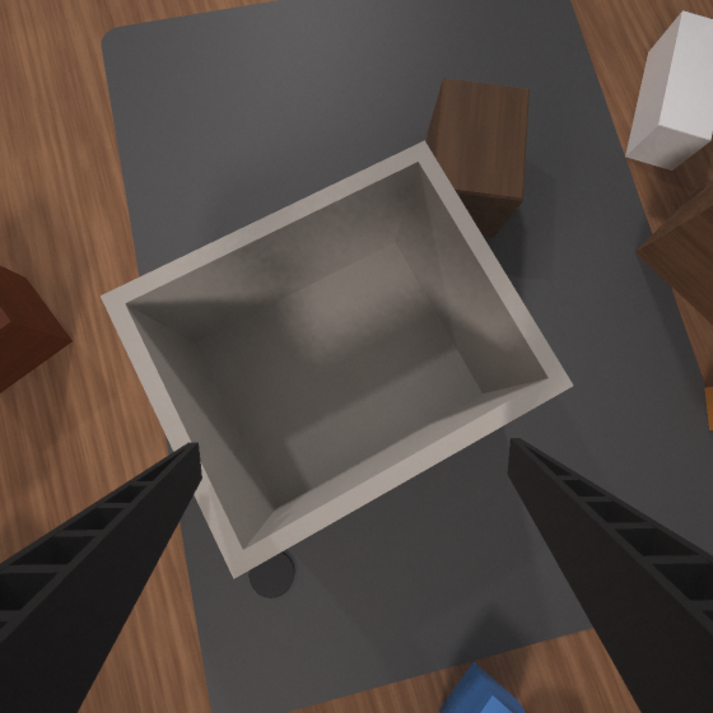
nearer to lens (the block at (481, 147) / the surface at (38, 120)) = block at (481, 147)
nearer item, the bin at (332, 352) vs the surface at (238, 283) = surface at (238, 283)
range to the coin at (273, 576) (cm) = 22
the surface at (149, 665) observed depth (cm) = 22
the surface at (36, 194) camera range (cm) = 25
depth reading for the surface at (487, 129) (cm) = 22
